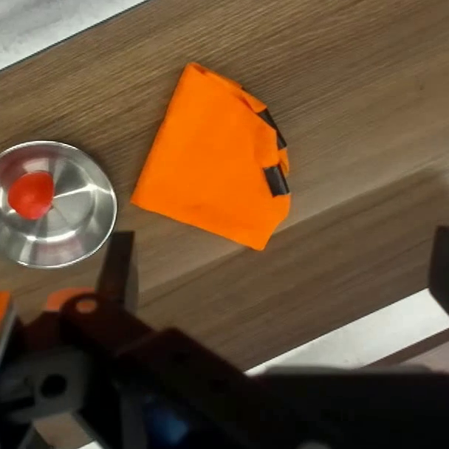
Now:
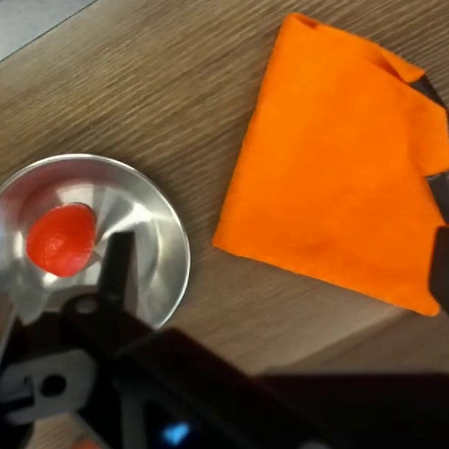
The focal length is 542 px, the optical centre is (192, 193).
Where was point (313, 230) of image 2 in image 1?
[194, 196]
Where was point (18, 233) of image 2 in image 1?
[0, 190]
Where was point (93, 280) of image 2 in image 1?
[49, 221]
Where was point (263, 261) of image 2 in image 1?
[162, 213]
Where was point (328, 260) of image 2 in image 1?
[203, 214]
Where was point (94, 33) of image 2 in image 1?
[62, 62]
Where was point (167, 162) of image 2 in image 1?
[105, 147]
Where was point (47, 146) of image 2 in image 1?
[24, 132]
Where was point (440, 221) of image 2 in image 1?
[270, 194]
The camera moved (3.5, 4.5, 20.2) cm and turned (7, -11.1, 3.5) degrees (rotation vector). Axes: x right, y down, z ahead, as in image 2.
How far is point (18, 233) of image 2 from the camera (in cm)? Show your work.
Match in image 1: (0, 190)
Lens distortion: small
With the camera's turn undone = (0, 190) rotated by (-7, 11.1, -3.5) degrees = (113, 263)
Shift in x = 113 - 18 = 95 px
Pixels from centre = 113 - 192 = -79 px
Depth = (focal length · move right - pixels from centre · move ahead) / shift = (542 · 3.5 - (-79) · 20.2) / 95 = (1897 - (-1595.8)) / 95 = 3492.8 / 95 = 36.8 cm
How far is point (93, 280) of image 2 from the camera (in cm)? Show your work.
Match in image 1: (49, 221)
Lens distortion: small
With the camera's turn undone = (49, 221) rotated by (-7, 11.1, -3.5) degrees = (160, 292)
Shift in x = 160 - 93 = 67 px
Pixels from centre = 160 - 192 = -32 px
Depth = (focal length · move right - pixels from centre · move ahead) / shift = (542 · 3.5 - (-32) · 20.2) / 67 = (1897 - (-646.4)) / 67 = 2543.4 / 67 = 38.0 cm
